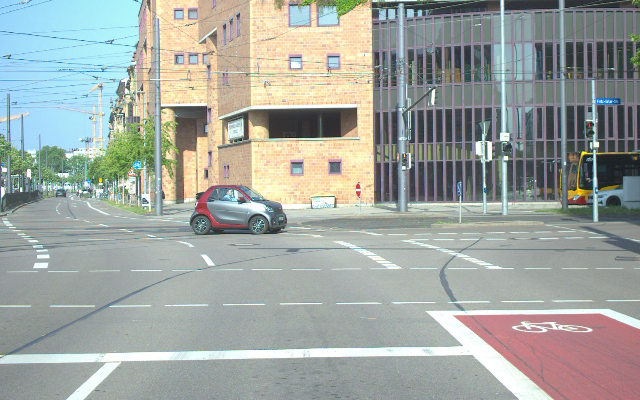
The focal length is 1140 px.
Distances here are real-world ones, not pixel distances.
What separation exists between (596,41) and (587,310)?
57371mm

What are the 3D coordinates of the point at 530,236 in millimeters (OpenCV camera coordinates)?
(5801, 1085, 31170)

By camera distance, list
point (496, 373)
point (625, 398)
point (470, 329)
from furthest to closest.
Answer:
point (470, 329) > point (496, 373) > point (625, 398)

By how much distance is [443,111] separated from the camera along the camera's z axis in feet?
232

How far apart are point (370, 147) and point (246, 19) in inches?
506

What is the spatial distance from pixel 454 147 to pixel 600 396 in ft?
206

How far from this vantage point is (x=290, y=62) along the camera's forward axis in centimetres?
7231

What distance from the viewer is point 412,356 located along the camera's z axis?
997 cm

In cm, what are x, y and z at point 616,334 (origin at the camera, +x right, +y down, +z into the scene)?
(300, 139, 1151)

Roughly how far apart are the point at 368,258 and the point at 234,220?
1253 cm

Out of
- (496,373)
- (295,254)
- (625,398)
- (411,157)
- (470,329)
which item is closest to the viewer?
(625,398)

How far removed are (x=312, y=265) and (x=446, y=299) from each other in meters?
6.20

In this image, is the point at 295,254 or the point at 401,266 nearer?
the point at 401,266

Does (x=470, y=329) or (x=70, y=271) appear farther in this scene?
(x=70, y=271)

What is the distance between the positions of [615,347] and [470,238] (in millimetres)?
19049

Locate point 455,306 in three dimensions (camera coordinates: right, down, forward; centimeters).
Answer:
(169, 134, 1400)

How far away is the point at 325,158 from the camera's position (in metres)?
72.3

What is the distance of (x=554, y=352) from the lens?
1021 centimetres

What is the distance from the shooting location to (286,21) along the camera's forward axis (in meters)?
72.3

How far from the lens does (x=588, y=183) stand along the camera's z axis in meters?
56.4

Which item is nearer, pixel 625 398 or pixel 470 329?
pixel 625 398

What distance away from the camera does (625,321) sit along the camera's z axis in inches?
496

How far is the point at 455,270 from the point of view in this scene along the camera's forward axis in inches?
792
